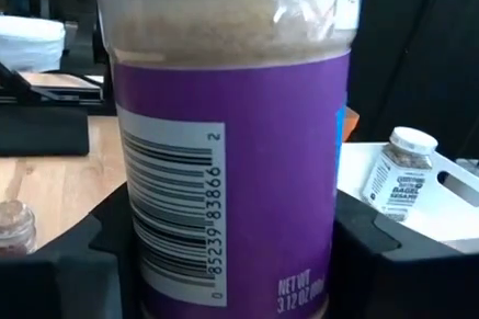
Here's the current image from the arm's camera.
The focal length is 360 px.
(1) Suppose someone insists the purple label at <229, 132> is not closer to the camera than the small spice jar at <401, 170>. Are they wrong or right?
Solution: Wrong.
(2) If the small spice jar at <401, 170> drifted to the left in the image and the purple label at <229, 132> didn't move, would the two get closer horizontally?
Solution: Yes.
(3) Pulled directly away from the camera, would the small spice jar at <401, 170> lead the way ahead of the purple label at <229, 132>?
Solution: Yes.
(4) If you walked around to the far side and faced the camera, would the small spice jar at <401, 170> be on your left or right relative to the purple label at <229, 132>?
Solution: Left.
